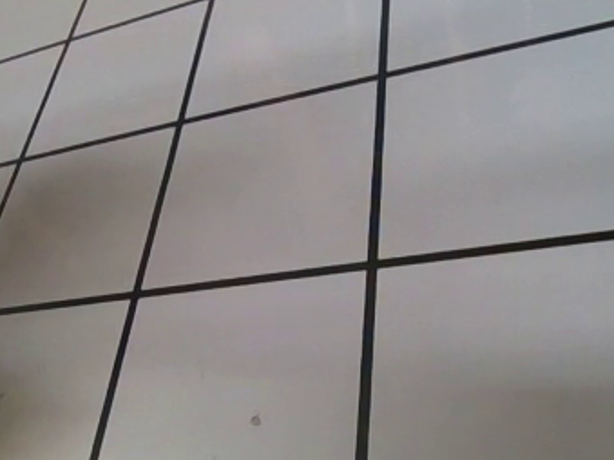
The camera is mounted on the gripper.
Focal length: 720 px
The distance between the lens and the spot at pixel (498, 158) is 11 inches.
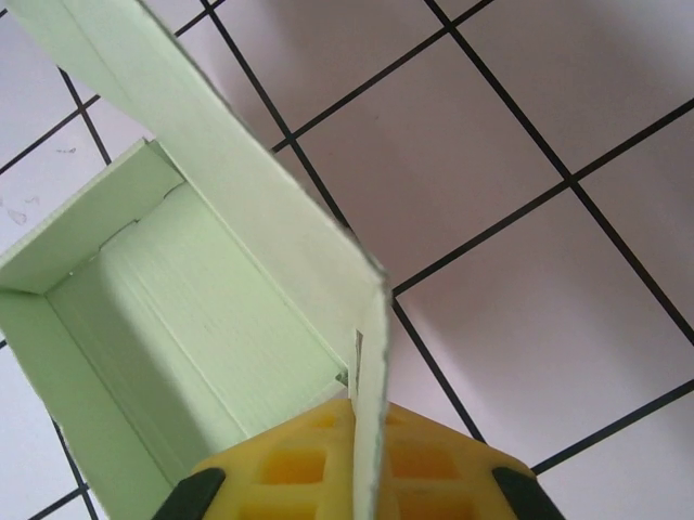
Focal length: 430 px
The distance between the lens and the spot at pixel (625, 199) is 8 inches.
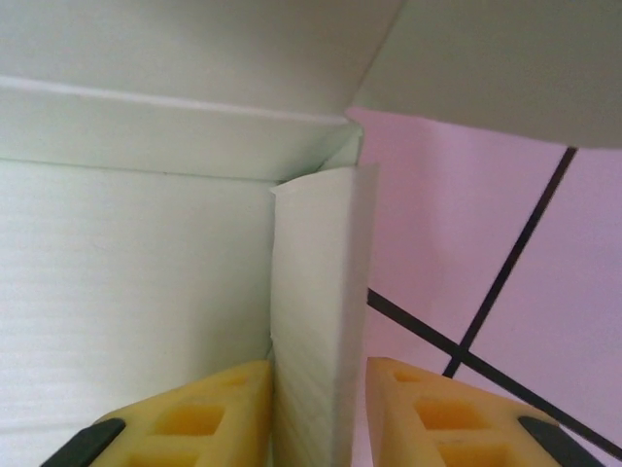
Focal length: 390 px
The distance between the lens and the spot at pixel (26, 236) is 3 inches.
